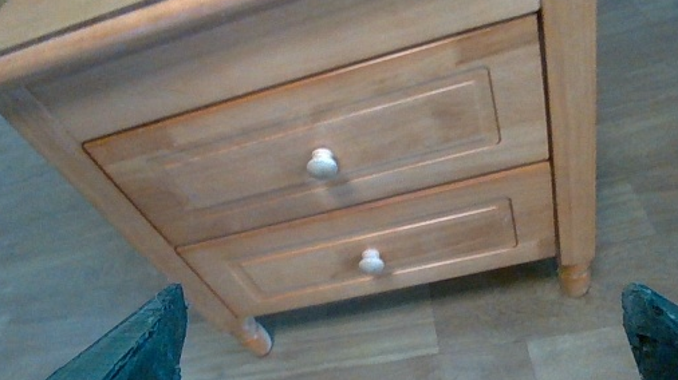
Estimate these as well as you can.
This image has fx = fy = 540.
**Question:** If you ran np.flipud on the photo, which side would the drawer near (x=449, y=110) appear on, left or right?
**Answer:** Right

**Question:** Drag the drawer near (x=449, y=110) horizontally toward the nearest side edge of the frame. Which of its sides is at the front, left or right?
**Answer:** Right

